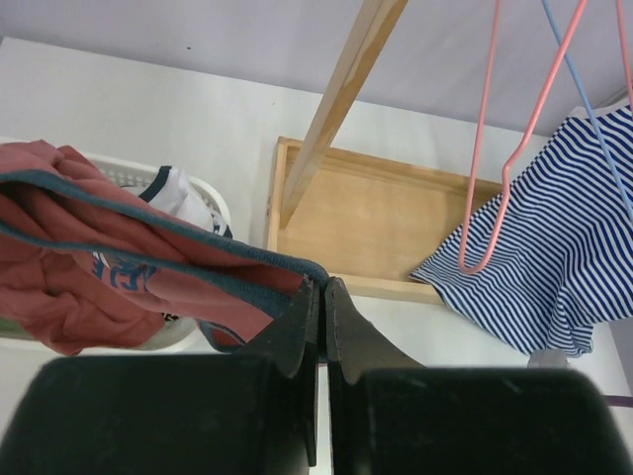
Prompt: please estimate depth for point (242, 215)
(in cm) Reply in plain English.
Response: The distance from the camera to point (242, 215) is 61.6 centimetres.

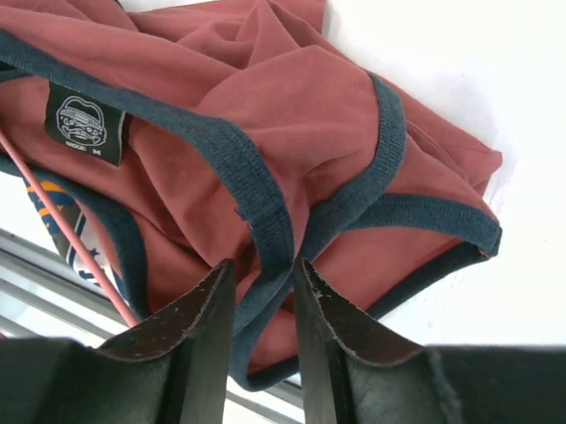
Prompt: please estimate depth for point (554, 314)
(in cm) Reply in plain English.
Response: The distance from the camera to point (554, 314) is 23.0 centimetres.

